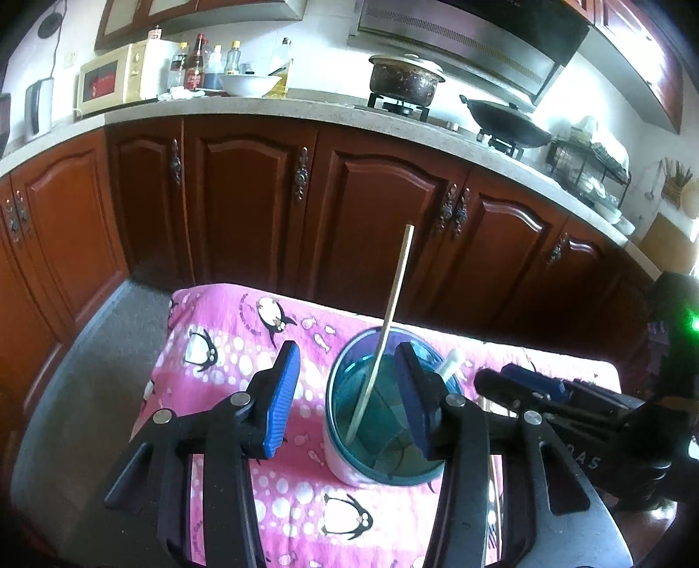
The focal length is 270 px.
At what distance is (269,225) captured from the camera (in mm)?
758

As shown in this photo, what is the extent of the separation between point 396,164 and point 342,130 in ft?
0.52

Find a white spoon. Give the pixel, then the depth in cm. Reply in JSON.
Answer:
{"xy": [450, 365], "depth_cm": 20.7}

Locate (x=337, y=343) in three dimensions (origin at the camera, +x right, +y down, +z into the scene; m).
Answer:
(-0.009, 0.070, 0.322)

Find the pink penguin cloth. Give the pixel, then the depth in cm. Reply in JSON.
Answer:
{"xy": [227, 349], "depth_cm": 29.5}

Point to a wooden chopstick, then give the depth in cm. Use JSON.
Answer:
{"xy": [395, 297], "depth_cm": 20.1}

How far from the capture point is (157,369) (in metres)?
0.28

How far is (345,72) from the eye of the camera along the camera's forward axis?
2.888 feet

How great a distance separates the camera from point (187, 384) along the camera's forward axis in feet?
0.85

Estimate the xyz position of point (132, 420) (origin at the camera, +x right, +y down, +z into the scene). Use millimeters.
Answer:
(-675, 425, 570)

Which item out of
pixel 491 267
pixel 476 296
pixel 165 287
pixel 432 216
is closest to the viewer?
pixel 432 216

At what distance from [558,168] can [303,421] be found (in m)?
1.50

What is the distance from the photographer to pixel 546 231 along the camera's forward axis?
2.200ft

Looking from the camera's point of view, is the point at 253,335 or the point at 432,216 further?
the point at 432,216

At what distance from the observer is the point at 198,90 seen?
0.67 m

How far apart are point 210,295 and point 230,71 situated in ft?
3.25

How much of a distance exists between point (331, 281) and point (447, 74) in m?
1.01

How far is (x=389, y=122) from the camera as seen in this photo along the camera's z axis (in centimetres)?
54.0

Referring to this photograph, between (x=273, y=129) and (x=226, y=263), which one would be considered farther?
(x=226, y=263)

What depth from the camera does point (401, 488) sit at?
22.6 cm

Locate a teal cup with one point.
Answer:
(336, 458)
